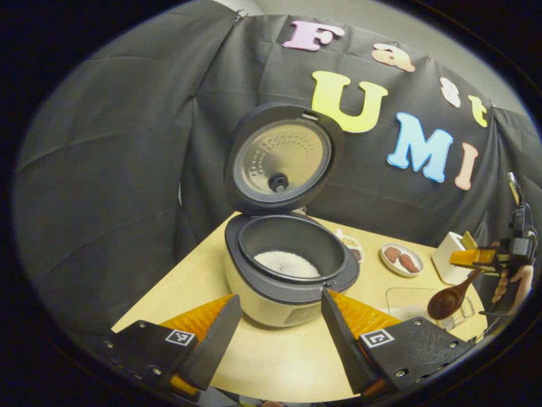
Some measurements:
Depth estimate for the rice cooker located at column 288, row 284, please. (in inches) Answer in JSON. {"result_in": 10.1}
Depth estimate for pixel column 414, row 166, please. (in inches) Answer in JSON. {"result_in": 26.2}
Depth estimate for pixel column 376, row 225, please. (in inches) Answer in JSON. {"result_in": 32.4}
